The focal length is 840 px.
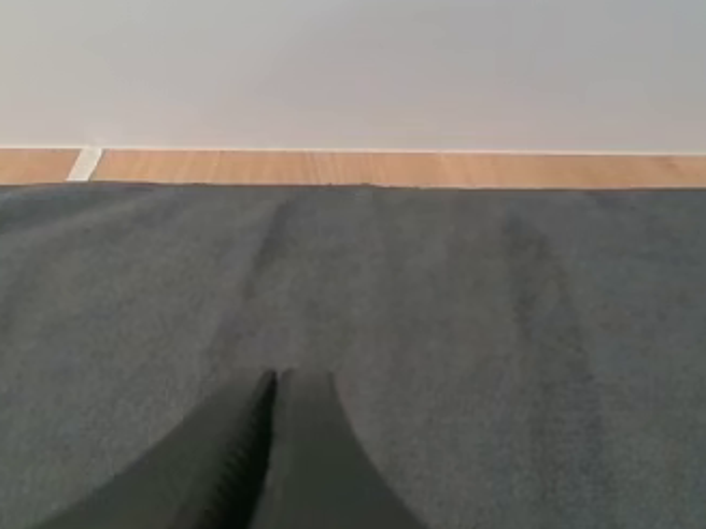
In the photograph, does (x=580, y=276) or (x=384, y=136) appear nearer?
(x=580, y=276)

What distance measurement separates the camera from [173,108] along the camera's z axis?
1.563 ft

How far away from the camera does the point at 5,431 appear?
0.306 meters

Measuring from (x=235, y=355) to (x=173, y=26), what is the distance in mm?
205

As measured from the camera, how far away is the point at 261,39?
45.1cm

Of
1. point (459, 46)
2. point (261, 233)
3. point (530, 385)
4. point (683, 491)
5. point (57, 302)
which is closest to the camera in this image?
point (683, 491)

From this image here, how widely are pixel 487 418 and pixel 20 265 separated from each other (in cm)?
22.1

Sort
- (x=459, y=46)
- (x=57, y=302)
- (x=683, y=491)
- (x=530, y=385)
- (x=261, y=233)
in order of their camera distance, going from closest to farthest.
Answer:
(x=683, y=491)
(x=530, y=385)
(x=57, y=302)
(x=261, y=233)
(x=459, y=46)

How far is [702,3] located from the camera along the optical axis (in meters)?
0.437

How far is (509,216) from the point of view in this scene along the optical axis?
0.434 metres

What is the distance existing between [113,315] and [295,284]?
0.258 ft

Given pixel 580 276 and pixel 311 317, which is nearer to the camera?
pixel 311 317

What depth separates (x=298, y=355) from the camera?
33.4 centimetres

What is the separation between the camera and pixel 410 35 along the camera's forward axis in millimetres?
449

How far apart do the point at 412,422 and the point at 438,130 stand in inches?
8.95

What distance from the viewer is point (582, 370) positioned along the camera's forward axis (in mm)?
338

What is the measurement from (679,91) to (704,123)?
0.094 ft

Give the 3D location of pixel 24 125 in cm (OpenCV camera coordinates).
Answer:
(-19.0, -8.1, 48.3)

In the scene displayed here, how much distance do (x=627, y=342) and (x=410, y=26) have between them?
8.10 inches

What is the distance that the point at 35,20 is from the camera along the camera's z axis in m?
0.444

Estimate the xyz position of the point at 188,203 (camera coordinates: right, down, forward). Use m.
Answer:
(-0.086, -0.033, 0.438)

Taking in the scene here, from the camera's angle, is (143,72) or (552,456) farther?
(143,72)

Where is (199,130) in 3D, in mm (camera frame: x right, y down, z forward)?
(-90, -79, 485)
